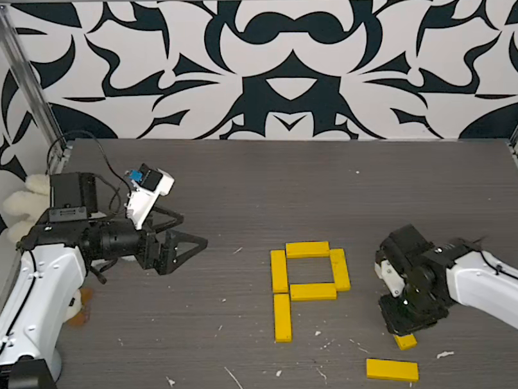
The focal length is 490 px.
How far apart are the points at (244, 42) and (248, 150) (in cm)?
28.0
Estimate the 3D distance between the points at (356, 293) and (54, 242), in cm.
58.4
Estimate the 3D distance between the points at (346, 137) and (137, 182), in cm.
69.2
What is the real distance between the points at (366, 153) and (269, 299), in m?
0.495
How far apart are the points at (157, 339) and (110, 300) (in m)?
0.131
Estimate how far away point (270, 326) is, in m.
0.919
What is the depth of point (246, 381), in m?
0.868
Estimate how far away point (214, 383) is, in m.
0.865
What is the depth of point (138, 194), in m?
0.715
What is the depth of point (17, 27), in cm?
102.2
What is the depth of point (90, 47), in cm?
106.5
